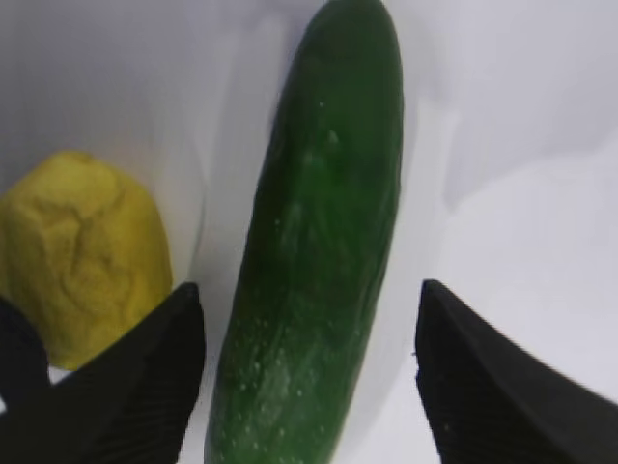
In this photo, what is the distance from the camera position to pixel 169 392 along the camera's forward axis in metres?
0.096

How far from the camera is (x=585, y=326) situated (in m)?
0.174

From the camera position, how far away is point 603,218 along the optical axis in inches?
6.53

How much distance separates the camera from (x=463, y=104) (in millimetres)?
163

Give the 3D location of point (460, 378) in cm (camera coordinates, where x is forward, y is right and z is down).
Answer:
(9.1, 2.8, 3.1)

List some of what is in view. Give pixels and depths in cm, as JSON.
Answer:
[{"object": "lemon", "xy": [82, 246], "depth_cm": 13.9}, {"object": "cucumber", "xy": [314, 233], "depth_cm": 12.5}]

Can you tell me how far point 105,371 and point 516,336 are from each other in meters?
0.149

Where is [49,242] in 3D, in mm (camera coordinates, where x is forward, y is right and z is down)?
(136, -75, 8)

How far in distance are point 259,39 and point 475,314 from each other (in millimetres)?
114

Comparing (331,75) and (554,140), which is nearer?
(331,75)

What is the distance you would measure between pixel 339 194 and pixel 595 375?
130 mm

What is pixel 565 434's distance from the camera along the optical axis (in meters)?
0.061

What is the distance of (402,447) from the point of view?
0.631ft

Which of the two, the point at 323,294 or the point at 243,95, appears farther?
the point at 243,95

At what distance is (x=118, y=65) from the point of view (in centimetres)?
17.0

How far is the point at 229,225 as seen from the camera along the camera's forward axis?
178 mm

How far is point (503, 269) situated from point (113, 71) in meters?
0.157
